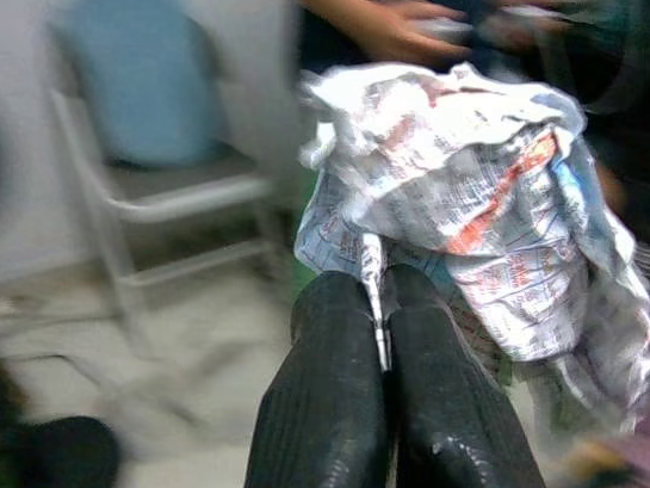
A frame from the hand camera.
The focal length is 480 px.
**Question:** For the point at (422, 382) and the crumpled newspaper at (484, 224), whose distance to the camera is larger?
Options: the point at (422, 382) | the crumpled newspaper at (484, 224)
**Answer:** the crumpled newspaper at (484, 224)

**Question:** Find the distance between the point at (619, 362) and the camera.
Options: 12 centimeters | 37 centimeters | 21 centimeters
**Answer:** 12 centimeters

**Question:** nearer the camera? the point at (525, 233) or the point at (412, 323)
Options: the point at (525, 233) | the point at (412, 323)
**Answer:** the point at (412, 323)

